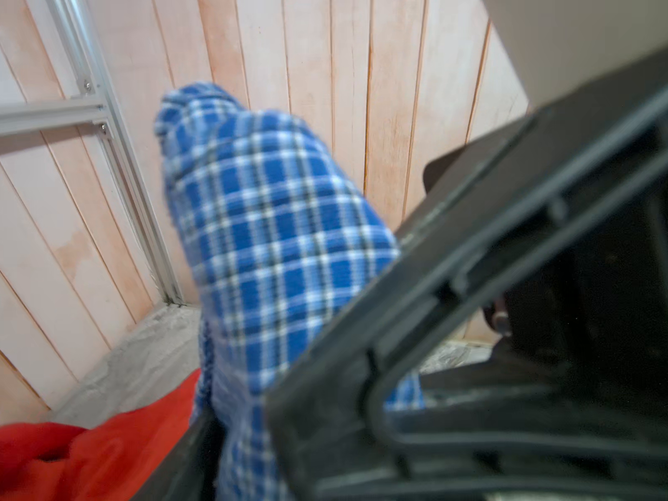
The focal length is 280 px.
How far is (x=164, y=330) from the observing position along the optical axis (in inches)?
20.42

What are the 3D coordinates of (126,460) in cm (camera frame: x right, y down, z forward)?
(-16.7, 15.8, 20.4)

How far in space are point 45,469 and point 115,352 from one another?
0.329m

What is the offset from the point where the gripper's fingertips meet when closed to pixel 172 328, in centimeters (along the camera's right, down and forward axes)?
(-31.1, 9.2, 43.0)

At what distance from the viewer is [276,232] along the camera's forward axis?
0.154 ft

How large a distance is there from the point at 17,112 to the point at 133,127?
16.4cm

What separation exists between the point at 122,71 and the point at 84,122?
0.330 feet

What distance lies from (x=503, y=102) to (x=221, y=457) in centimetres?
47.5

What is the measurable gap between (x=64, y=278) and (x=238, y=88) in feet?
1.319

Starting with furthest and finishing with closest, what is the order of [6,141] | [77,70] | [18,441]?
[77,70], [6,141], [18,441]

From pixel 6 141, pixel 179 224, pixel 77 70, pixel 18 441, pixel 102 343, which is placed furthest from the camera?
pixel 102 343

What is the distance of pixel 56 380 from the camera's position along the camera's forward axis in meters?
0.396

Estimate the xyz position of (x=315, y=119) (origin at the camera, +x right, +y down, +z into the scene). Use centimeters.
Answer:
(-3.1, -18.8, 43.4)

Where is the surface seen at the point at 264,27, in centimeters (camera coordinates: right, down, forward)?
(-10.0, -29.2, 39.1)

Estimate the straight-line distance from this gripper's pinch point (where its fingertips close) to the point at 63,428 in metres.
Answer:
0.297

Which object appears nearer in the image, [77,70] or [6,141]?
[6,141]

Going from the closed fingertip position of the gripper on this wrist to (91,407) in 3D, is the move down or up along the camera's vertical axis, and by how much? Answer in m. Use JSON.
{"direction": "down", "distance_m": 0.172}

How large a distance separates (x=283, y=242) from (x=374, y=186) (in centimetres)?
43.8

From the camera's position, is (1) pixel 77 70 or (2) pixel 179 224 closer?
(2) pixel 179 224

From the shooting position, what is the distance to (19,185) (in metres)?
0.352

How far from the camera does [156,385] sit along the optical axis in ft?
1.371

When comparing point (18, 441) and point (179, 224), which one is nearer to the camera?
point (179, 224)

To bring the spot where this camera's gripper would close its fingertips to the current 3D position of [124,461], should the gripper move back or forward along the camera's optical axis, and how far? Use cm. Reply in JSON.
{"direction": "forward", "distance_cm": 11.1}

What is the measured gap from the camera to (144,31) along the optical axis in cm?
40.6

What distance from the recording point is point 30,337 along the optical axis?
0.365 meters

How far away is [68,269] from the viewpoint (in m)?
0.417

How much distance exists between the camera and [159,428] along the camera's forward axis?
0.231 meters
